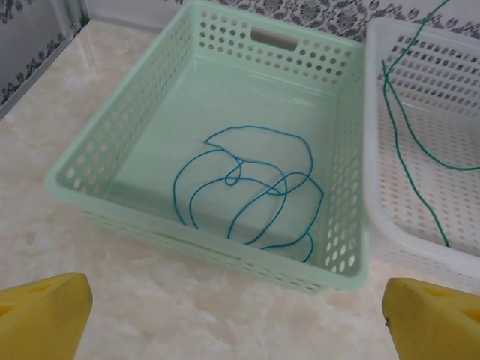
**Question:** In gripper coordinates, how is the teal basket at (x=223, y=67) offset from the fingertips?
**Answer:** Left: 2 cm, then up: 3 cm, then forward: 41 cm.

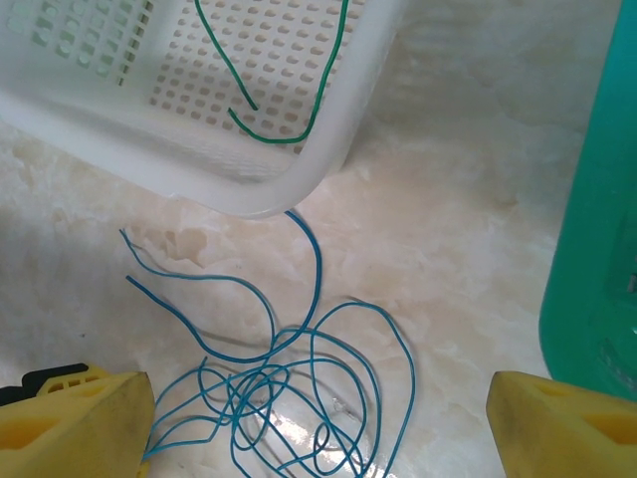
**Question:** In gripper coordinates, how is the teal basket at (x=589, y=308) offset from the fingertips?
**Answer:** Right: 8 cm, then up: 1 cm, then forward: 2 cm.

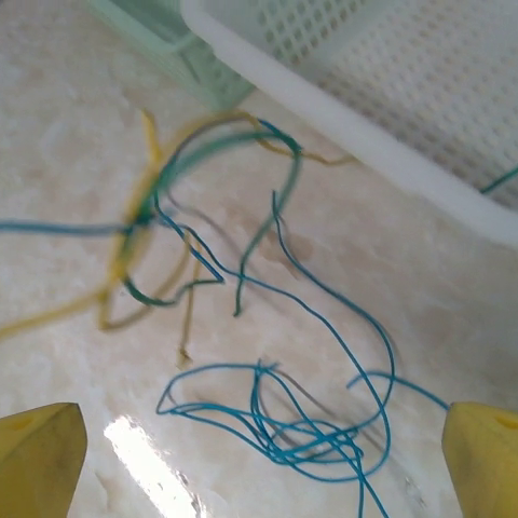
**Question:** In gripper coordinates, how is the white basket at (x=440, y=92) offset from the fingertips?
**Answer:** Right: 12 cm, then up: 5 cm, then forward: 25 cm.

